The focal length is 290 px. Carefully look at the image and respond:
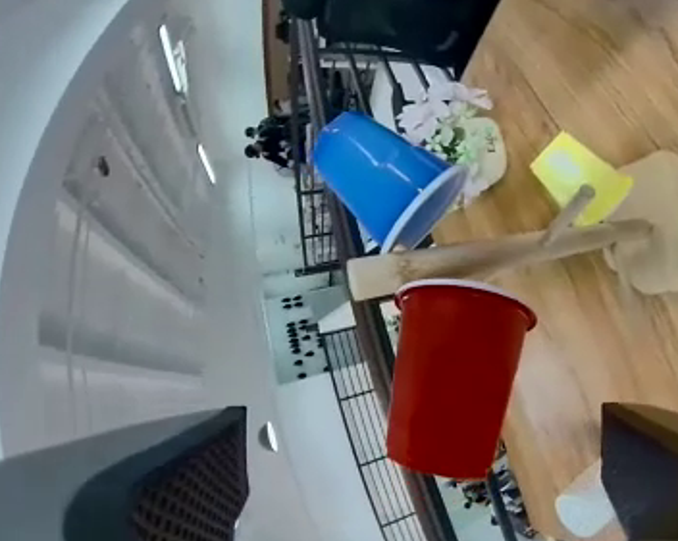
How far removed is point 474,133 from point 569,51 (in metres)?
0.195

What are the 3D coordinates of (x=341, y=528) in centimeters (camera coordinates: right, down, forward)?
(-28.9, 523.0, 488.5)

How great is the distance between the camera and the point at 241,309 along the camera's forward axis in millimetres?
6550

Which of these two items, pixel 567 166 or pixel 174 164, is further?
pixel 174 164

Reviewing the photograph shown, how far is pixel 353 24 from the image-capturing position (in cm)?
89.8

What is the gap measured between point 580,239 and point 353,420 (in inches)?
258.60

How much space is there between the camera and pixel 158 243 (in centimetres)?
498.8

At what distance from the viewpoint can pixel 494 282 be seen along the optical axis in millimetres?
510

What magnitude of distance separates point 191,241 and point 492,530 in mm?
9452

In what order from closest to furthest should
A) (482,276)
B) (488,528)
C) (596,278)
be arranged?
(482,276) < (596,278) < (488,528)

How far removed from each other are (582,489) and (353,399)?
6415 mm

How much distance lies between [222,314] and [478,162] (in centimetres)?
675.7

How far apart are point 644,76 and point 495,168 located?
268 mm

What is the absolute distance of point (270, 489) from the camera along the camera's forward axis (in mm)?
5192

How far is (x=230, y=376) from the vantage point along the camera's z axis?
6.025m

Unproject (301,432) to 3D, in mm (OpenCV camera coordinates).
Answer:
(-919, 3345, 5782)

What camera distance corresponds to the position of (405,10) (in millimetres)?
815

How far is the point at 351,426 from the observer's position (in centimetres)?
580.1

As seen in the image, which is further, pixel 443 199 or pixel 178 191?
pixel 178 191

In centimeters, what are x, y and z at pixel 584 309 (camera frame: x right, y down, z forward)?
(33.8, 5.7, 30.8)

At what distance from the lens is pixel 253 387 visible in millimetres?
5990

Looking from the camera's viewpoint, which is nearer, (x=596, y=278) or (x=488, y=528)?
(x=596, y=278)

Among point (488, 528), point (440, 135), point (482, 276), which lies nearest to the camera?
point (482, 276)
